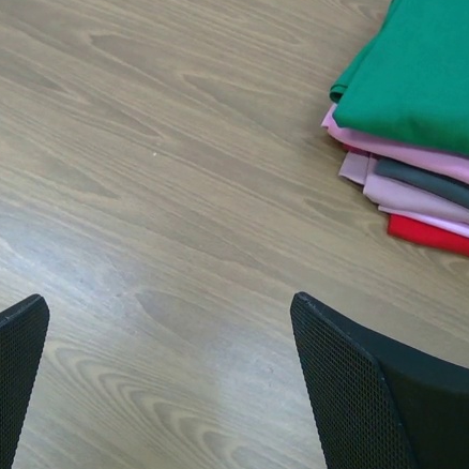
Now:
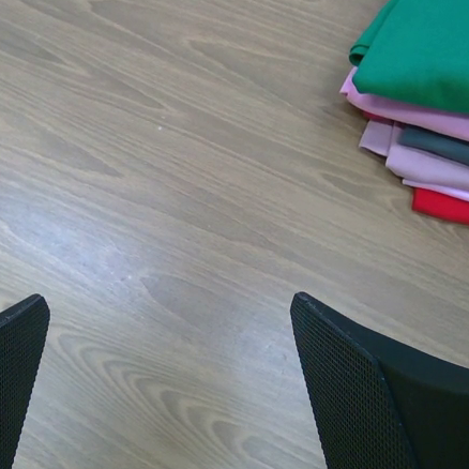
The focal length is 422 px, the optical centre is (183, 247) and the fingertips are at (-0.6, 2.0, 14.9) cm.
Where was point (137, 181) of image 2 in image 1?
[133, 202]
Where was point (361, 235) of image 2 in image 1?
[341, 256]
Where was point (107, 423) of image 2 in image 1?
[101, 434]
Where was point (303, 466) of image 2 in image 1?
out of view
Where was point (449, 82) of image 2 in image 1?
[417, 121]
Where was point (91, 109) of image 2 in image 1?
[90, 135]
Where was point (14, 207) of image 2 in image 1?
[14, 225]
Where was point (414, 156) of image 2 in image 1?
[389, 185]
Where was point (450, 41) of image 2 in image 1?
[418, 84]
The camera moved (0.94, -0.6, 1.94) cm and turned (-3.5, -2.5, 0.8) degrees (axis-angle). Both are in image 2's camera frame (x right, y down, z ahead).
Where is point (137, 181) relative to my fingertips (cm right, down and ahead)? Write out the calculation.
Match in image 1: (133, 202)
Lens distortion: small
Without the rotation = (133, 202) rotated by (3.5, 2.5, -0.8) degrees = (150, 177)
Parallax in x = 150 − 137 = 13 px
Pixels from centre = 150 − 183 = -33 px
Depth = (focal length × move right − pixels from centre × move ahead) ÷ parallax = (422 × 0.94 − (-33) × 1.94) ÷ 13 = (396.68 − (-64.02)) ÷ 13 = 460.7 ÷ 13 = 35.4 cm
Right of the camera = (x − centre x) × depth ÷ focal length = (137 − 183) × 35.4 ÷ 422 = -3.9 cm
Down from the camera = (y − centre y) × depth ÷ focal length = (181 − 247) × 35.4 ÷ 422 = -5.5 cm
From the fingertips = (right, down, depth) − fingertips = (-3.9, -5.5, 35.4) − (-0.6, 2.0, 14.9) = (-3.3, -7.5, 20.5) cm
Between the fingers? no
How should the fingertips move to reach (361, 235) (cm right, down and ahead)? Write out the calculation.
Match in image 1: (341, 256)
Lens distortion: small
Without the rotation = (341, 256) rotated by (3.5, 2.5, -0.8) degrees = (362, 228)
Parallax in y = 228 − 235 = -7 px, too small to triangulate
Depth by eye ≈ 32.6 cm
Right of the camera = (x − centre x) × depth ÷ focal length = (361 − 183) × 32.6 ÷ 422 = 13.8 cm
Down from the camera = (y − centre y) × depth ÷ focal length = (235 − 247) × 32.6 ÷ 422 = -0.9 cm
From the fingertips = (right, down, depth) − fingertips = (13.8, -0.9, 32.6) − (-0.6, 2.0, 14.9) = (14.4, -2.9, 17.7) cm
Between the fingers? no
